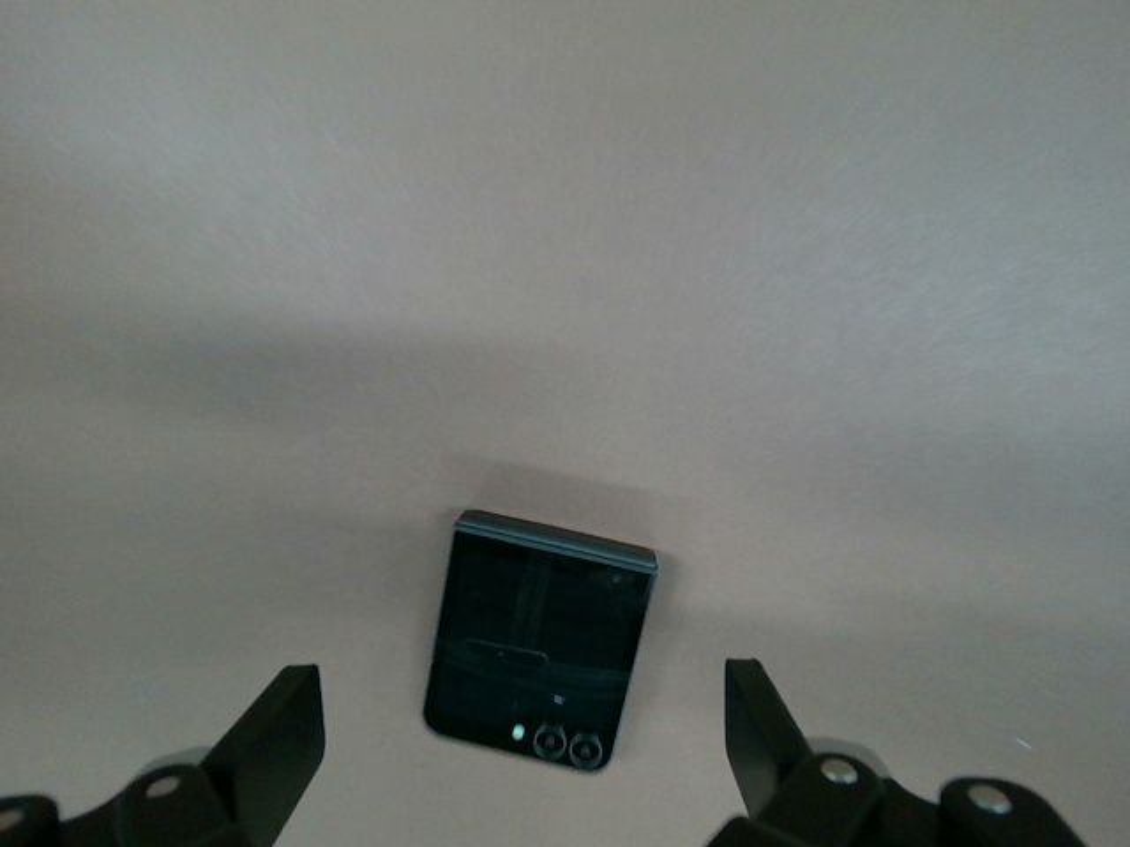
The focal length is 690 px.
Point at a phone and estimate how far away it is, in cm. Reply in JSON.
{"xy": [541, 637], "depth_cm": 23.9}
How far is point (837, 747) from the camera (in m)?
0.248
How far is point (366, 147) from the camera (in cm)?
23.4
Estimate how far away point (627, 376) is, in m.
0.236
